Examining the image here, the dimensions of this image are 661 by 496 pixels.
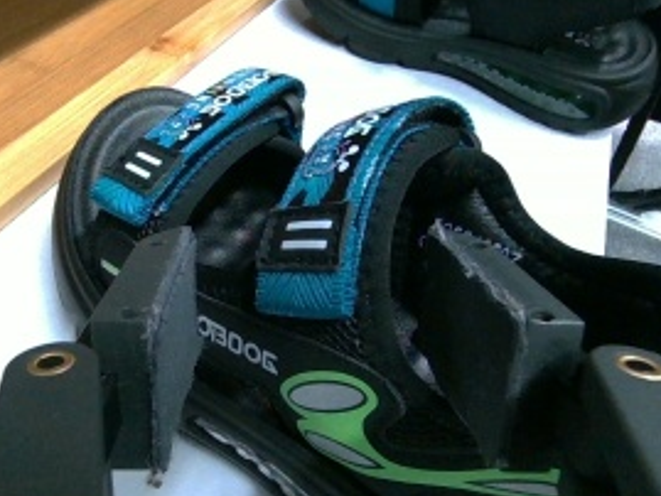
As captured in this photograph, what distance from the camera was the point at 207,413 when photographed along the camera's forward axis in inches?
4.51

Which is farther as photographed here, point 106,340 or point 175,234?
point 175,234

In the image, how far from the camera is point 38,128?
19.1 cm

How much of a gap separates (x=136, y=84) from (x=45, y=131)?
45 millimetres

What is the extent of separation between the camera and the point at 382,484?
10.3 cm

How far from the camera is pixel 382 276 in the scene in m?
0.09

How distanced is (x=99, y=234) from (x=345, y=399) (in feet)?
0.24

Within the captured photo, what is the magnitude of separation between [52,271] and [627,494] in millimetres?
159

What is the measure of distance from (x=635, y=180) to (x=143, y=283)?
1.49 meters

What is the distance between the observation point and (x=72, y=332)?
151 millimetres

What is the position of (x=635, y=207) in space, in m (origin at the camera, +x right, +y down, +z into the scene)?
(0.692, -0.095, 1.315)

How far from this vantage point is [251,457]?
0.388 ft

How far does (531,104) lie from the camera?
27.4cm

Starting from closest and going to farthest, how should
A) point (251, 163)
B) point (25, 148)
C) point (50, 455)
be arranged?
point (50, 455) < point (251, 163) < point (25, 148)

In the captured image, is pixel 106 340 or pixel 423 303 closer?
pixel 106 340

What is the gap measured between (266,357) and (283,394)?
0.02 m

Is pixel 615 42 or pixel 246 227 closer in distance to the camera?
pixel 246 227

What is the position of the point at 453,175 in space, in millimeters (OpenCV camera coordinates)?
(28, -17, 126)

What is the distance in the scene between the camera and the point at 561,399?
75 mm

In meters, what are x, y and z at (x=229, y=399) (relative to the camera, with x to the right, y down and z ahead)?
(-0.022, 0.033, 0.115)

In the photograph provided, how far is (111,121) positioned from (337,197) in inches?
3.94

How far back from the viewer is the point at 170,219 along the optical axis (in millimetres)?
111

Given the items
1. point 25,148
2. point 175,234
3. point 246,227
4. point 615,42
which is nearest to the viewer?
point 175,234
